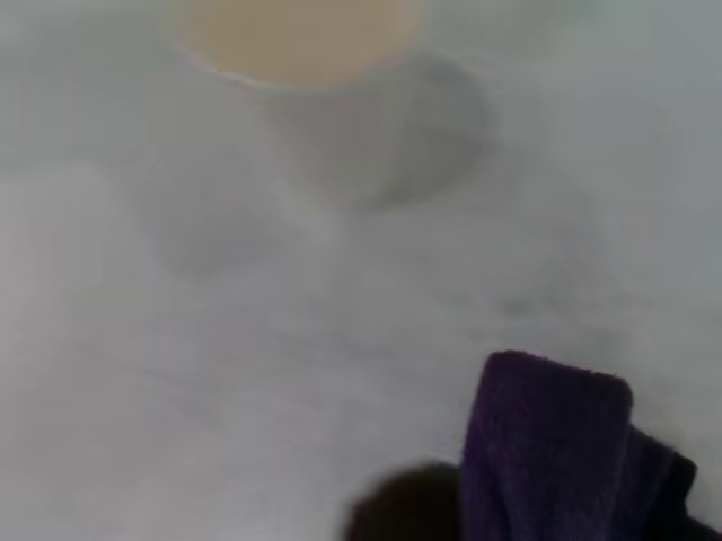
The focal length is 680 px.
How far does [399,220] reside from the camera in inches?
10.46

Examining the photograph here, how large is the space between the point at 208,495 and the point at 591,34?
0.790 ft

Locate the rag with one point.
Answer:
(551,449)

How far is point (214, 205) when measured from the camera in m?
0.27

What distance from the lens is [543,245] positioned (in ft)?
0.85

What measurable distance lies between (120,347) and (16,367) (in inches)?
1.47

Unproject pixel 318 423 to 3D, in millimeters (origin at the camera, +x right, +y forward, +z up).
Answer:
(-17, 236, -52)

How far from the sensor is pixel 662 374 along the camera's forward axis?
23.5 cm

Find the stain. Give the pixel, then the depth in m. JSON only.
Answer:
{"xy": [517, 306], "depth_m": 0.249}

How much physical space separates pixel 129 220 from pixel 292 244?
0.218ft

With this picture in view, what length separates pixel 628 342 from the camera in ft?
0.79

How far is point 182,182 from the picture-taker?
27.8 cm

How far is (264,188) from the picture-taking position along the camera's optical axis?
0.901ft

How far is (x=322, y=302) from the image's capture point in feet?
0.83

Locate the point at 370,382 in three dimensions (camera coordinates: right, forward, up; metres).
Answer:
(0.001, 0.240, -0.039)

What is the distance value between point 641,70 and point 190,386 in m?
0.22
